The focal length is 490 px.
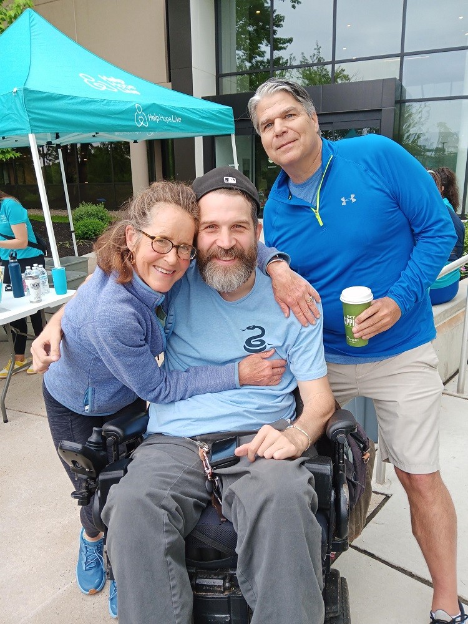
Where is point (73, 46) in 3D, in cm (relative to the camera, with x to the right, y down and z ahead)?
(-187, -310, 570)

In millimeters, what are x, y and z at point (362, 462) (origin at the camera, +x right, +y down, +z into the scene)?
(460, 535, 1745)

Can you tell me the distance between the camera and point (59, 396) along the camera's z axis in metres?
2.03

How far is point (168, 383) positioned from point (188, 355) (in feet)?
0.59

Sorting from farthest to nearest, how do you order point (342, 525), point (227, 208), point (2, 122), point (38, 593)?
point (2, 122), point (38, 593), point (227, 208), point (342, 525)

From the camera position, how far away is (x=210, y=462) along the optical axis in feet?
5.38

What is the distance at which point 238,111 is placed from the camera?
468 inches

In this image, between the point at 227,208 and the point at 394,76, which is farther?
the point at 394,76

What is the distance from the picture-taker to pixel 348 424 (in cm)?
164

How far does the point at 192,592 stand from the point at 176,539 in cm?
18

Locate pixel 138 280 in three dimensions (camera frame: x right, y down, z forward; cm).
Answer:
(-35, -11, 177)

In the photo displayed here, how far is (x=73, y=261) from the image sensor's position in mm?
6090

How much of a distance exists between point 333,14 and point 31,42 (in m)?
8.34

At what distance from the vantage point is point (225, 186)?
1859mm

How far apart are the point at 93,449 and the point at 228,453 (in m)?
0.52

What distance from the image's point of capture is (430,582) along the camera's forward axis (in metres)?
2.19

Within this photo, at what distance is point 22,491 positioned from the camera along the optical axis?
2.96 metres

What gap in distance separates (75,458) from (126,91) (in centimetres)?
485

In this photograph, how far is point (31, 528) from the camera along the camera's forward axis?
2643mm

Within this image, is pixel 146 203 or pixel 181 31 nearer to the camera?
pixel 146 203

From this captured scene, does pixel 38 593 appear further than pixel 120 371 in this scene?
Yes

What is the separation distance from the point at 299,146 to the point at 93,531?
1896 mm

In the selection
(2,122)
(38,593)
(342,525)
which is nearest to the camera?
(342,525)
